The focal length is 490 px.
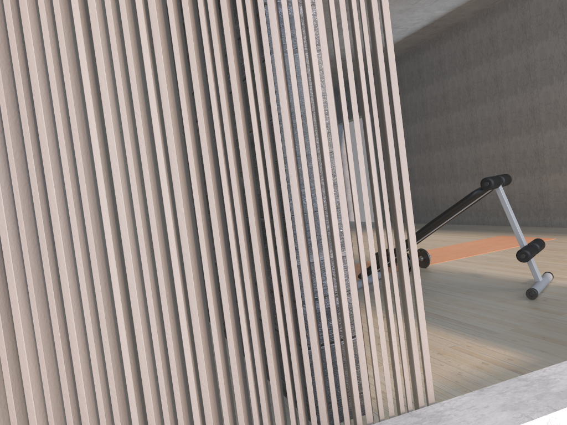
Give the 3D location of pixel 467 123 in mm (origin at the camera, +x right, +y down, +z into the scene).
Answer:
(2542, -1227, 6780)

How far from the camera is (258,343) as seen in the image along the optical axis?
1.07 metres

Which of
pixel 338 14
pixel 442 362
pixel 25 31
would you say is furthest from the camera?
pixel 338 14

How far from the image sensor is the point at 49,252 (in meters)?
0.93

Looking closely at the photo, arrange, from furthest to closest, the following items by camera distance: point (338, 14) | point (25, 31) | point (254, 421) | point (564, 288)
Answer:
point (338, 14) → point (564, 288) → point (254, 421) → point (25, 31)

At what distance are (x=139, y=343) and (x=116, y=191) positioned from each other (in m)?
0.31

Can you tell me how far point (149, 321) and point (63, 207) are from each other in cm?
29

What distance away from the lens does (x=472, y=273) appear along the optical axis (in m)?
3.83

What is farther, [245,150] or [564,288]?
[564,288]

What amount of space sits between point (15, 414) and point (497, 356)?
1879 millimetres

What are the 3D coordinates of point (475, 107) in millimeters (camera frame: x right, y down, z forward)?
(2580, -1418, 6603)

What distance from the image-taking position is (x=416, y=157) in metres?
7.95

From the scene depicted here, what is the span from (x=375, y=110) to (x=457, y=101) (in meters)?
6.29

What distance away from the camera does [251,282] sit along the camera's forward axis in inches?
42.6

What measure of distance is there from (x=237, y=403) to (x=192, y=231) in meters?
0.38

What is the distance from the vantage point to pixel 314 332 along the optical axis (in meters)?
1.11

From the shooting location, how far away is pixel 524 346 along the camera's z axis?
2194mm

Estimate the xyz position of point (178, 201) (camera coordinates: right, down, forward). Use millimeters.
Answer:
(-216, -22, 1010)

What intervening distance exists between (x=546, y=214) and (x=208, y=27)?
227 inches

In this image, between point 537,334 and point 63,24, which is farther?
point 537,334

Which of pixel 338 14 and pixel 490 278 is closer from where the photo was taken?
pixel 490 278

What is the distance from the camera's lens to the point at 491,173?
6.49m

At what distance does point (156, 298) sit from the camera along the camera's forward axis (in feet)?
3.32
